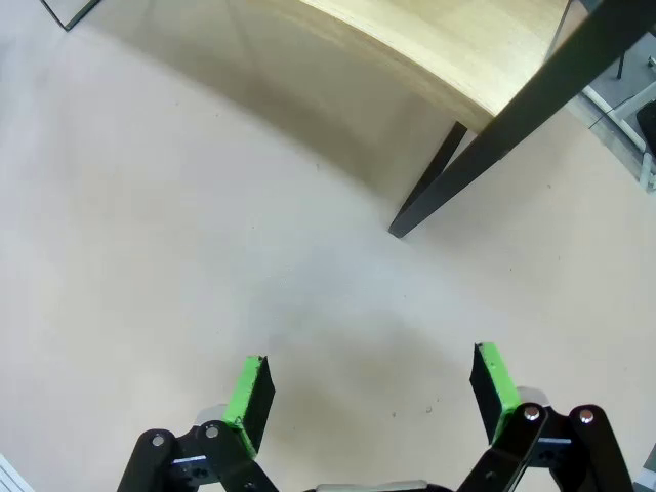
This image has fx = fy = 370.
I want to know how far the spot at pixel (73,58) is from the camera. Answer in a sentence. It's roughly 27.0 cm from the lens.
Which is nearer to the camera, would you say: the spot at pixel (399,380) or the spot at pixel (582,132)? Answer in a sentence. Pretty sure it's the spot at pixel (399,380).
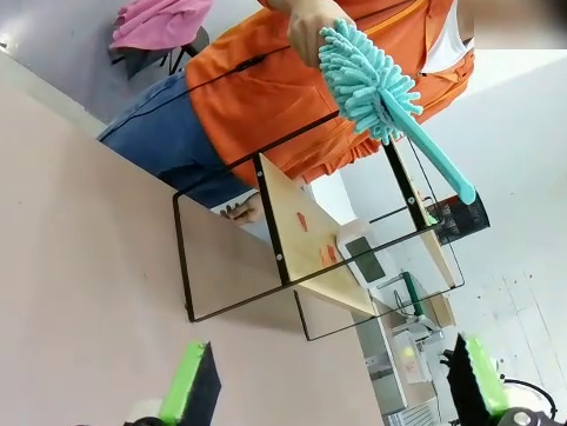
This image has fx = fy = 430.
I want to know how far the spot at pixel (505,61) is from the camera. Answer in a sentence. It's roughly 205.9 cm from the lens.
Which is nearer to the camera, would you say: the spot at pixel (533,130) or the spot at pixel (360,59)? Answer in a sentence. Pretty sure it's the spot at pixel (360,59).
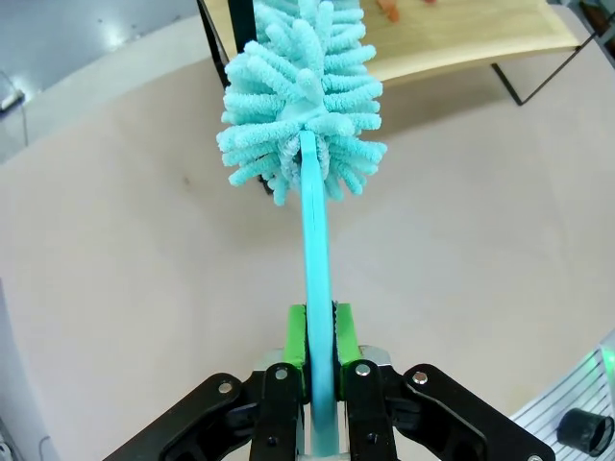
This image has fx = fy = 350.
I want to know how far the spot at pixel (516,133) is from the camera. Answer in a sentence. It's roughly 43.0 cm from the lens.
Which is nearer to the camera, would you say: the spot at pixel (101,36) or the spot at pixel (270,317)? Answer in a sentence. Pretty sure it's the spot at pixel (270,317).
